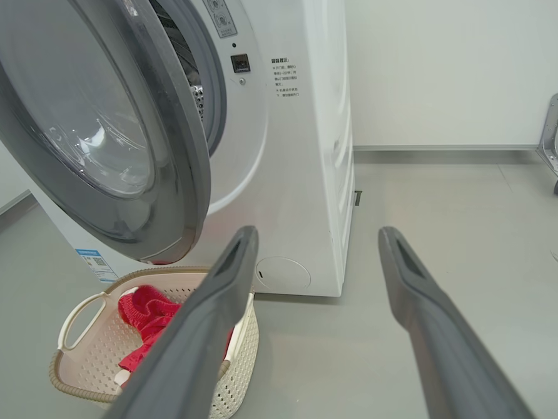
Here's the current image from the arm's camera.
Q1. closer one? point (53, 144) / point (226, 402)
A1. Point (226, 402).

Q2. Please determine whether point (169, 86) is closer to the camera than point (328, 362).
A2. Yes.

Q3. Along the viewing direction, how far away is point (303, 203) (meters)?
A3. 0.469m.

